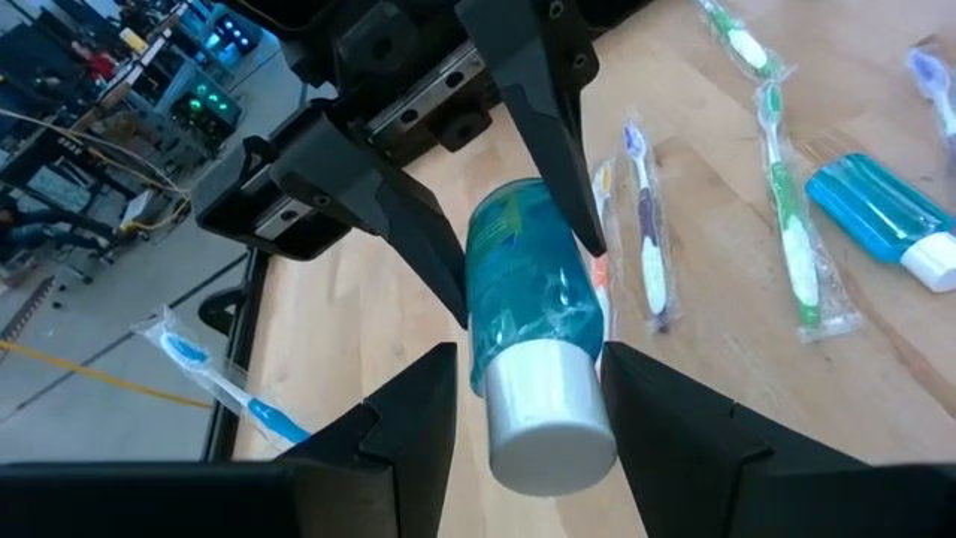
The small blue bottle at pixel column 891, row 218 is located 24.9 cm from the end effector's fingertips.
